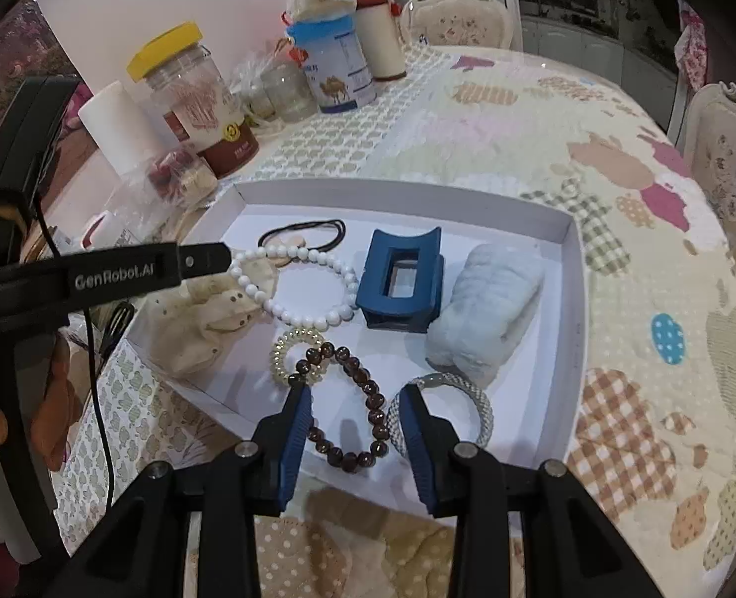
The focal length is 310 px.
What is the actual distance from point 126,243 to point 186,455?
238 millimetres

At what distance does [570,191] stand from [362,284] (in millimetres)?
225

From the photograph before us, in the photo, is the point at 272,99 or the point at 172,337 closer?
the point at 172,337

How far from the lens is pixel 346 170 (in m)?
0.316

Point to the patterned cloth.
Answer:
(638, 321)

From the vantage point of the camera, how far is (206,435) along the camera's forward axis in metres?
0.186

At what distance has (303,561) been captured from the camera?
0.127m

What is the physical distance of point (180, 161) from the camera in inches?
12.37

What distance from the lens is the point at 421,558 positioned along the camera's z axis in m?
0.119

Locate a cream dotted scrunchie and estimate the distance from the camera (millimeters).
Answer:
(202,331), 199 millimeters

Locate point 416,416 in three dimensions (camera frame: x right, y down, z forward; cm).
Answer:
(1.7, 3.9, 9.5)

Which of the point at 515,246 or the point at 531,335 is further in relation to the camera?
the point at 515,246

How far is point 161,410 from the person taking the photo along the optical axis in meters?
0.205

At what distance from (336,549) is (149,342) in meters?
0.214

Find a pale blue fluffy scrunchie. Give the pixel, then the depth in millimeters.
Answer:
(489,311), 145 millimeters

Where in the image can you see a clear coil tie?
(285, 352)

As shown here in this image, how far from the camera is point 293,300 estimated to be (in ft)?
0.749

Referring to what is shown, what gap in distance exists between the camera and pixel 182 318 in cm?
20.9

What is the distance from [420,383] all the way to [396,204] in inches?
5.94

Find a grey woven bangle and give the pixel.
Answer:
(480,400)

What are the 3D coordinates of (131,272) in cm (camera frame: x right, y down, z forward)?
(-8.0, -1.0, 8.1)

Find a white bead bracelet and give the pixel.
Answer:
[315,317]

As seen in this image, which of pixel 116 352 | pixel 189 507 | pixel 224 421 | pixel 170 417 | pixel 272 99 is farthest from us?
pixel 272 99
